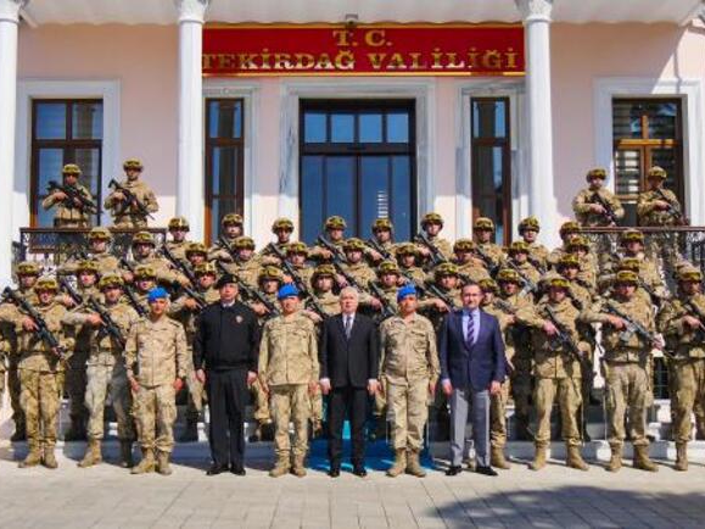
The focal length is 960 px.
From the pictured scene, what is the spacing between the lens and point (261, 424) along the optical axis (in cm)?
958

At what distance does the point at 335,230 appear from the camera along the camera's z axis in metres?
10.7

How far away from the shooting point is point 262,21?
13760 millimetres

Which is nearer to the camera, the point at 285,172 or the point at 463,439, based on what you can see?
the point at 463,439

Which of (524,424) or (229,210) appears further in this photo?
(229,210)

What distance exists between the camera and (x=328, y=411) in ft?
29.1

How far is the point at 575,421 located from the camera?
29.8 ft

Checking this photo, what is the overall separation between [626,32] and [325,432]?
7.90 m

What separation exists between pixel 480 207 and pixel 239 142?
3660 mm

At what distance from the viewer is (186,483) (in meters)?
8.06

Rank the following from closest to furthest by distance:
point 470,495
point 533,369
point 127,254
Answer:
point 470,495 < point 533,369 < point 127,254

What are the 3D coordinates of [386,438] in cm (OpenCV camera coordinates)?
(35, 177, 980)

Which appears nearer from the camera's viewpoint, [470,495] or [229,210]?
[470,495]

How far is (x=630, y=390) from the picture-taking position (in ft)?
29.6

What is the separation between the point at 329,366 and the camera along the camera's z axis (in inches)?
339

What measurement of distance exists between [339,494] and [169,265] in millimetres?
3705

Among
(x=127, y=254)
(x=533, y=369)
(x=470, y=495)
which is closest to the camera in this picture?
(x=470, y=495)

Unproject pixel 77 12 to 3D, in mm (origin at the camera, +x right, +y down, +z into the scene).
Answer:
(-3863, -3531, 13365)

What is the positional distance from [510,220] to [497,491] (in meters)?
6.72

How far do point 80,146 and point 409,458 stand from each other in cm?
784

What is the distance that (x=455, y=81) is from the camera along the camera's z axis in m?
14.1

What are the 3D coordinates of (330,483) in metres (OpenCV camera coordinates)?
(-0.19, 1.85, 8.12)

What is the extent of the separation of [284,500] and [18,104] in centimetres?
876
